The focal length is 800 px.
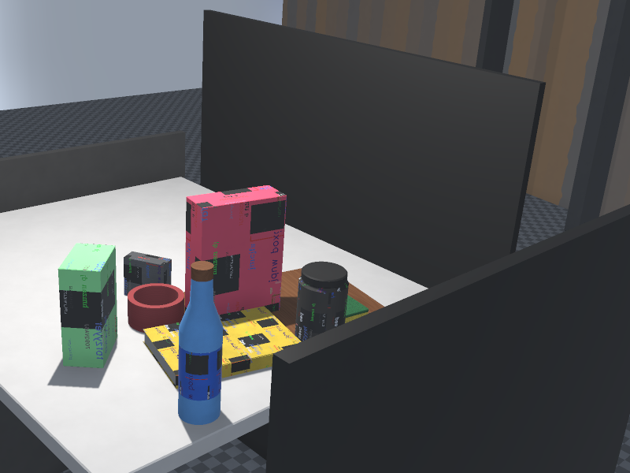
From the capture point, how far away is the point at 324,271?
1.29 meters

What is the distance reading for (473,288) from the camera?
0.83m

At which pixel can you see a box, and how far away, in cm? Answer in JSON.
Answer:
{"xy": [238, 245], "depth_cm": 135.2}

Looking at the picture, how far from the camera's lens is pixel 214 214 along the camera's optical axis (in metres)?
1.30

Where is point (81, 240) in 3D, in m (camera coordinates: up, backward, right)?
(-0.009, -1.683, -0.492)

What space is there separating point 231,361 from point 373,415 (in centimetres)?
50.2

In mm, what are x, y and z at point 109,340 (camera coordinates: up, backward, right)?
(-164, -1267, -325)

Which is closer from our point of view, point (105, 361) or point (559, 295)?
point (559, 295)

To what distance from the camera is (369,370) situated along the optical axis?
739mm

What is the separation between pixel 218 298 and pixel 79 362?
25.6 cm

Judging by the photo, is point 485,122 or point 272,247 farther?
point 485,122

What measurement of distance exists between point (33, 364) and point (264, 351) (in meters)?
0.36

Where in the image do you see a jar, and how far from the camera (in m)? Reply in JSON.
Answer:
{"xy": [320, 299], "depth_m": 1.273}

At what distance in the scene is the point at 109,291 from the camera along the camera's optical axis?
1244mm

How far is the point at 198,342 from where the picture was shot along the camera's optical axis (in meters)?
1.07

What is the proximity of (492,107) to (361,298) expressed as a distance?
433mm

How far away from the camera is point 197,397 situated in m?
1.10

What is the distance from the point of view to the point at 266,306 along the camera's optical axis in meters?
1.43

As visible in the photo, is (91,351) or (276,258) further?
(276,258)
